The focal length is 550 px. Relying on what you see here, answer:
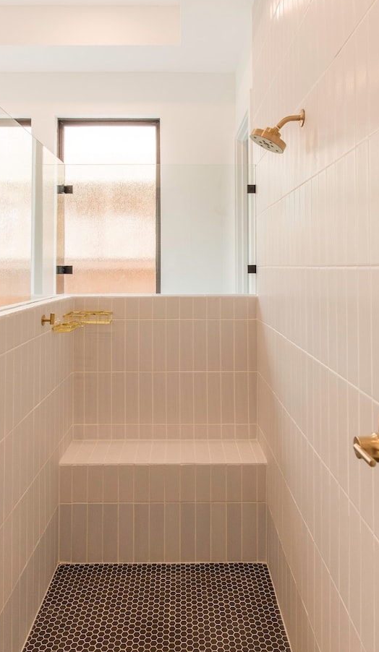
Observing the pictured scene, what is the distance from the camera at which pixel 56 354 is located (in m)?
2.25

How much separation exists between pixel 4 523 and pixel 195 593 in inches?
33.2

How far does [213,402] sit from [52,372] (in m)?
0.79

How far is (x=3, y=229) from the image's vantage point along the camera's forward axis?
1900mm

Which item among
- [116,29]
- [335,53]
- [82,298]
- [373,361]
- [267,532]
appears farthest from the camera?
[116,29]

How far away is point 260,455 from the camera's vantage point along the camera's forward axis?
2.37m

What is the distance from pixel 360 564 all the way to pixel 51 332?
1.50 meters

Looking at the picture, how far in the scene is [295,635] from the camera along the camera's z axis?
1.63 meters

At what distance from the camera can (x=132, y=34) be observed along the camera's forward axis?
354 centimetres

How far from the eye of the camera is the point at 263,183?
233 centimetres

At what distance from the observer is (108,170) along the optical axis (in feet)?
8.94

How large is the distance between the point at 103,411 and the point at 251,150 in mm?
1518

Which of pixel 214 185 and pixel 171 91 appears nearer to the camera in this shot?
pixel 214 185

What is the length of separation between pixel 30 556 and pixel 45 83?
334 cm

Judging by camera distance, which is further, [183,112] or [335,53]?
[183,112]

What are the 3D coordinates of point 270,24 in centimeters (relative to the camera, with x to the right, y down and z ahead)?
(31, -115, 218)

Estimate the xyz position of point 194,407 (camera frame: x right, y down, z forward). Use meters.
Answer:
(0.03, 0.38, 2.60)

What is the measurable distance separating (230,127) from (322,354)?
3.01 m

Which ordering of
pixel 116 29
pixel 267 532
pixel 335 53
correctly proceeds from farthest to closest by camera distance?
pixel 116 29 → pixel 267 532 → pixel 335 53

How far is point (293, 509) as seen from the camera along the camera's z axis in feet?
5.60

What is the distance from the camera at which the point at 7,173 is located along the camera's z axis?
1924 mm

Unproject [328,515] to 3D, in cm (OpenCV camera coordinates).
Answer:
(32, 44, 128)

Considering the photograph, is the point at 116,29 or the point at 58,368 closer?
the point at 58,368
